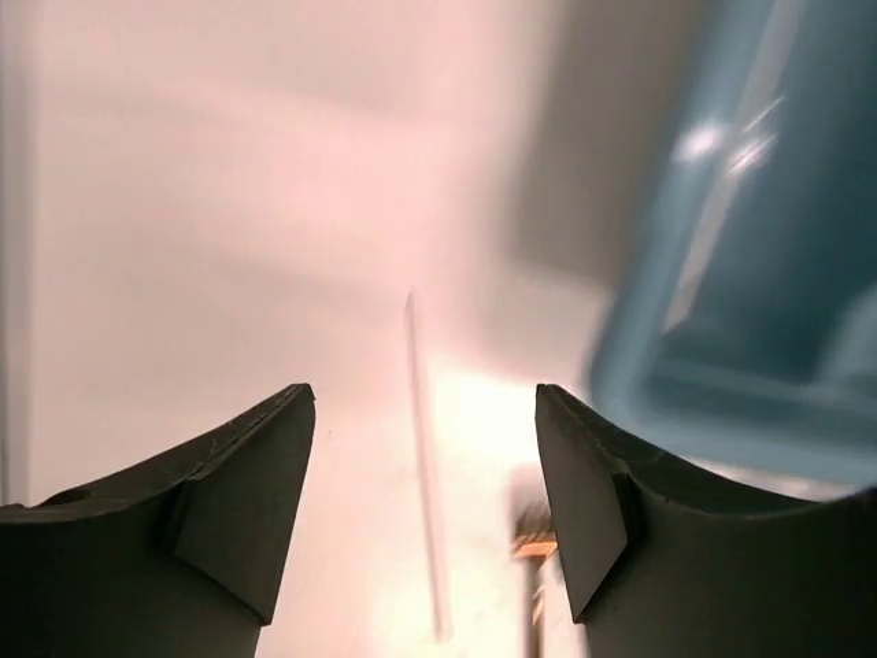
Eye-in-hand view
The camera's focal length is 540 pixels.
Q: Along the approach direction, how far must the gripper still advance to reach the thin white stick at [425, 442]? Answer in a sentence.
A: The thin white stick at [425, 442] is 2 inches ahead.
